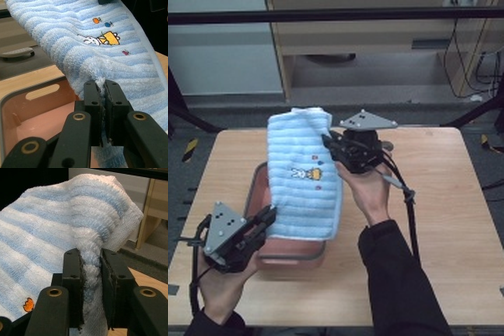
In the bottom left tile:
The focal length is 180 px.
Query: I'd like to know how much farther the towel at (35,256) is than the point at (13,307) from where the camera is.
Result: 2.6 cm
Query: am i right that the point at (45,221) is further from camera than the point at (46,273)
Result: yep
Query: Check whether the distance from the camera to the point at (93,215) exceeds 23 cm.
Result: nope
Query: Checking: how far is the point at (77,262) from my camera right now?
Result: 8.8 cm
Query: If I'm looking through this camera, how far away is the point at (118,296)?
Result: 7.5 cm
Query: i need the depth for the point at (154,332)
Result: 5.2 cm
